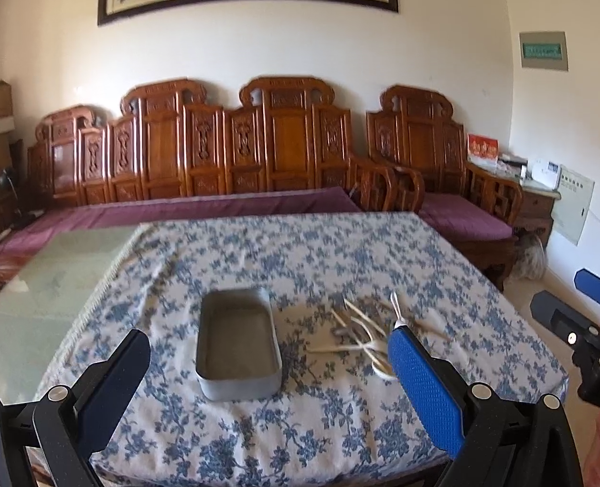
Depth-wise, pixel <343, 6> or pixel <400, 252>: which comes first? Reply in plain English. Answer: The nearer one is pixel <400, 252>.
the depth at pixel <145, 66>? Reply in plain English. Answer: Roughly 130 cm from the viewpoint.
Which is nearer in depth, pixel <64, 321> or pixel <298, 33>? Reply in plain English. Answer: Pixel <64, 321>, it seems.
